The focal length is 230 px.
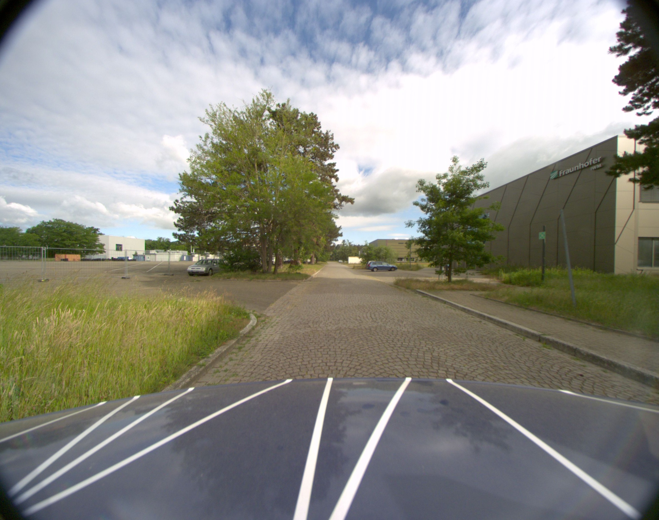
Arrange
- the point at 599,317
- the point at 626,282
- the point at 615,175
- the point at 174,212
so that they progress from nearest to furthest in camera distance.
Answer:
the point at 599,317 < the point at 615,175 < the point at 626,282 < the point at 174,212

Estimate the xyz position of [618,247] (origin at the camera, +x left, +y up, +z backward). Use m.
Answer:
(-19.55, 0.99, -15.70)

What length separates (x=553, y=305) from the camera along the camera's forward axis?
6828 millimetres

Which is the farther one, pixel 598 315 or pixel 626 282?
pixel 626 282

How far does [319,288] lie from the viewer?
13465mm

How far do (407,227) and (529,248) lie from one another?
17.0 meters

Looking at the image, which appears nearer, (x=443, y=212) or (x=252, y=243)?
(x=443, y=212)

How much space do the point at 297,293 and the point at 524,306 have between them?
356 inches

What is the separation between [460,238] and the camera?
37.8ft

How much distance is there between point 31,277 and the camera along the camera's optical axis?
16243mm

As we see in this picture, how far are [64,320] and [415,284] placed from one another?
533 inches

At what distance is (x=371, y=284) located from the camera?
16.0 metres

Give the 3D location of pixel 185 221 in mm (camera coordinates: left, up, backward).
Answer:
(13565, 3857, -21680)

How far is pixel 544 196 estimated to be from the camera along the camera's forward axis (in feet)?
69.4

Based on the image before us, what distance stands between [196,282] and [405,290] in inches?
536

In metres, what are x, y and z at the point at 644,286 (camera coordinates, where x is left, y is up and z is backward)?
(-16.01, -1.23, -11.83)

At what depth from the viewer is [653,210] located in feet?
51.5

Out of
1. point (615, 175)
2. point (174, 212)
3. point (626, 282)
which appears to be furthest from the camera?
point (174, 212)

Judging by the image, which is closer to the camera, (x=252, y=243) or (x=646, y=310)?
(x=646, y=310)

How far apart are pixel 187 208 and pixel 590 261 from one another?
103 ft

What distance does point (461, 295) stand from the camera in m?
10.5

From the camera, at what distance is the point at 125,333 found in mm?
2785

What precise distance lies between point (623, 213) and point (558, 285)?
924cm
